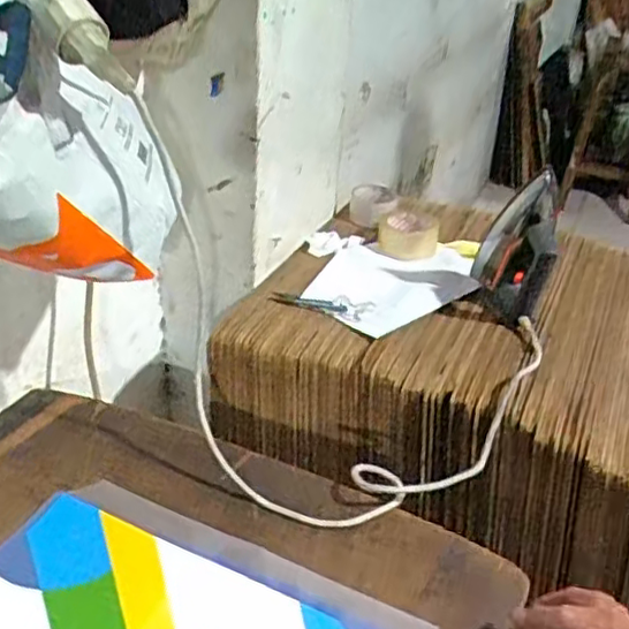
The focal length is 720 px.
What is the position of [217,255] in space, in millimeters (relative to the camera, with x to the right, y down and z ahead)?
(-147, -89, 1082)

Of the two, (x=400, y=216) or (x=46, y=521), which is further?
(x=400, y=216)

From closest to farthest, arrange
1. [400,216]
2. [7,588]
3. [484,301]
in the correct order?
[7,588] → [484,301] → [400,216]

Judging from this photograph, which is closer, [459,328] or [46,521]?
[46,521]

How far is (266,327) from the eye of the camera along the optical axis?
1001 millimetres

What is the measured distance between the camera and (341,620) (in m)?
0.662

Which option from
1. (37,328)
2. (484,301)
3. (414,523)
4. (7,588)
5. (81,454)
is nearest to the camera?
(7,588)

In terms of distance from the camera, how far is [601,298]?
113.7 centimetres

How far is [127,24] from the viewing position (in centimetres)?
71.4

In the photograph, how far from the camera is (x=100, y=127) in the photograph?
2.064 ft

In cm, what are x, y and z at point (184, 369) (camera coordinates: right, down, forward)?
(-22.5, 9.5, 124.2)

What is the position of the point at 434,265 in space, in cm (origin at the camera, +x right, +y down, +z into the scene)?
(19.8, -8.0, 117.5)

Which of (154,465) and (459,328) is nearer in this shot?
(154,465)

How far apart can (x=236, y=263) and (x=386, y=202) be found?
351 mm

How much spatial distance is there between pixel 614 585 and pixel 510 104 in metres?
2.244

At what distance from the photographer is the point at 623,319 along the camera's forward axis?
1114 millimetres

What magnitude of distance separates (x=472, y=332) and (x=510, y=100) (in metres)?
2.014

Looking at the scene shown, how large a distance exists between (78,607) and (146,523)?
0.111 meters

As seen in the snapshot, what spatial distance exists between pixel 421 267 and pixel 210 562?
2.087 ft

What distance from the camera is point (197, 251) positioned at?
108.4cm

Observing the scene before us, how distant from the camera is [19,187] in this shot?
0.574 m

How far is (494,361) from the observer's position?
0.954 metres

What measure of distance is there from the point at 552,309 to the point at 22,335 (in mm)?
748
